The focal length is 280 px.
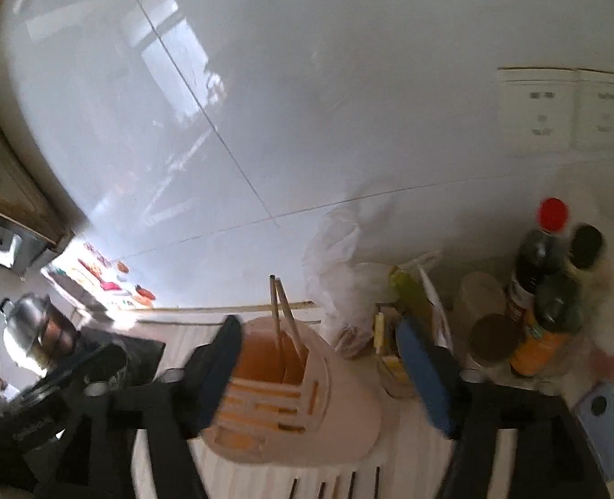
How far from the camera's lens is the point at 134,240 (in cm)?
44.4

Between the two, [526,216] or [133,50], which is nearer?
[133,50]

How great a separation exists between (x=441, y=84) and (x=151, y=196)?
382 mm

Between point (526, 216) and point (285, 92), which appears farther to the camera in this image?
point (526, 216)

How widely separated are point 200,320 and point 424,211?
54.6 cm

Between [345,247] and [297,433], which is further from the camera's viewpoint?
[345,247]

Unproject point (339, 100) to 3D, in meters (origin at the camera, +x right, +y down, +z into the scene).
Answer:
(0.027, -0.132, 0.221)

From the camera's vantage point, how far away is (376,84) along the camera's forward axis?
0.202 m

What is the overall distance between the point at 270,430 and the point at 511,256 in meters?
0.359

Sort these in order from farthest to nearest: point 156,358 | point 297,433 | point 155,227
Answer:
point 156,358
point 155,227
point 297,433

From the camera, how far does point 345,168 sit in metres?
0.273

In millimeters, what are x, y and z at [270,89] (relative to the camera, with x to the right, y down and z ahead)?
(-35, -147, 225)

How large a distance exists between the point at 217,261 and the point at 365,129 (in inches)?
12.20

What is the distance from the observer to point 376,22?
6.33 inches

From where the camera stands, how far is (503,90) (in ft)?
0.545

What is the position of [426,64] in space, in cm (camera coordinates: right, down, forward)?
(9.6, -15.3, 17.7)

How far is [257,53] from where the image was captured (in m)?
0.200

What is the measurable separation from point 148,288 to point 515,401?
2.244 feet

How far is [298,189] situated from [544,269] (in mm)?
285

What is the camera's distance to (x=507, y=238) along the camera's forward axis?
28.8cm

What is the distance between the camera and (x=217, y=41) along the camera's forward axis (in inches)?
7.59

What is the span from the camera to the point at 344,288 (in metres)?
0.361

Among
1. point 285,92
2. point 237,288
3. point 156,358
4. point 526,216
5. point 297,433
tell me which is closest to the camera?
point 297,433
